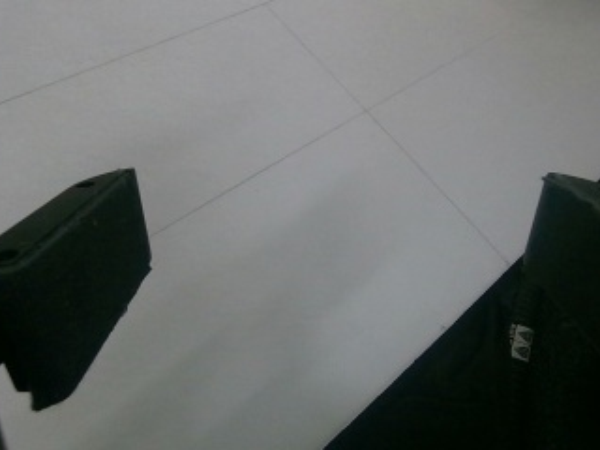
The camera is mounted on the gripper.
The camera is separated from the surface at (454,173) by 21.1 centimeters.
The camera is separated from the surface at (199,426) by 14.5 centimeters.
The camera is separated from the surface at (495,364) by 23.2 centimeters.
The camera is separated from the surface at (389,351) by 16.7 centimeters.
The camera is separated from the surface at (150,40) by 21.6 centimeters.
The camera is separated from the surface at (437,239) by 19.3 centimeters.
